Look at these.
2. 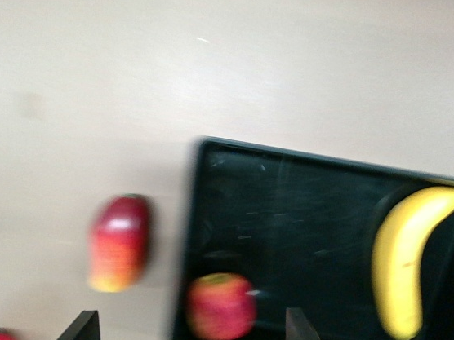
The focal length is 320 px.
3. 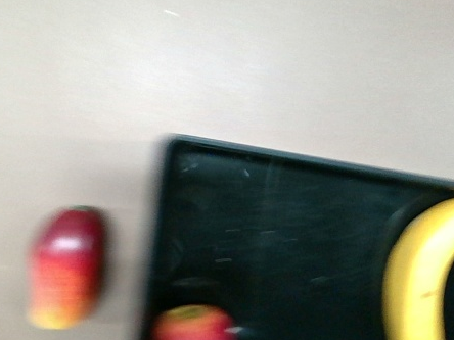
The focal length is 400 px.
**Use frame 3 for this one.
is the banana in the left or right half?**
Right

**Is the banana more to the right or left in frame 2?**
Right

